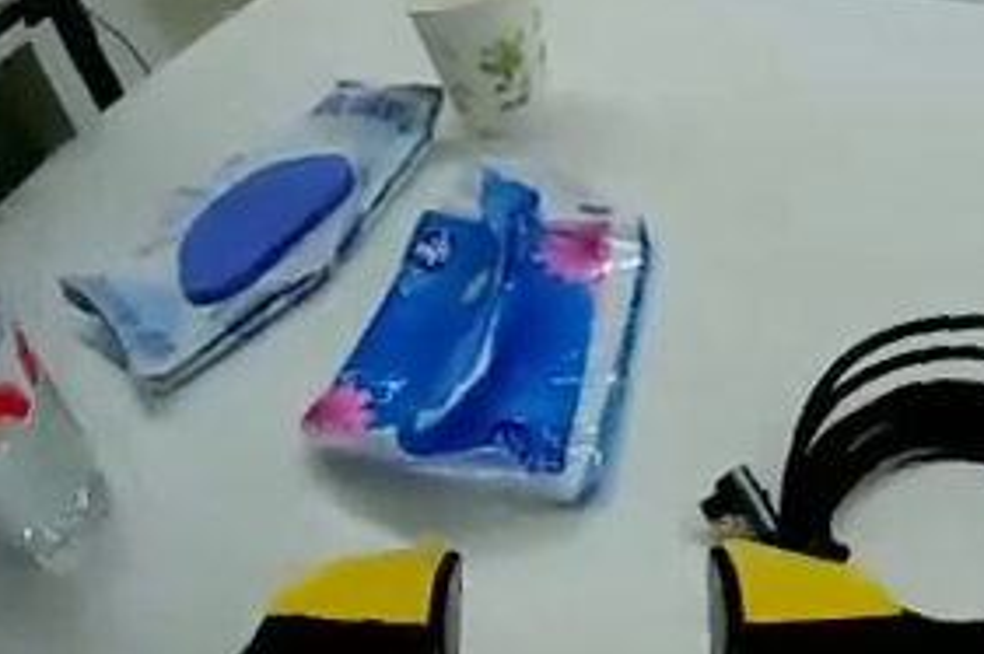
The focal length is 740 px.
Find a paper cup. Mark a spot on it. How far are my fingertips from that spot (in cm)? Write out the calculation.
Where the fingertips would meet: at (624, 523), depth ≈ 12.8 cm
Paper cup: at (477, 15), depth ≈ 34.6 cm
Forward = object depth − fingertip depth = 34.6 − 12.8 = 21.8 cm
Right of the fingertips ≈ -5.2 cm
Down from the fingertips ≈ -15.5 cm
Distance = √(forward² + right² + down²) = √(21.8² + (-5.2)² + (-15.5)²) = 27.2 cm
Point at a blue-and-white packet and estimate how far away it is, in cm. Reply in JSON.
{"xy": [260, 232], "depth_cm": 35.0}
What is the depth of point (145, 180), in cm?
44.7
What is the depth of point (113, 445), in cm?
26.8
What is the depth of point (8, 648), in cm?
19.0
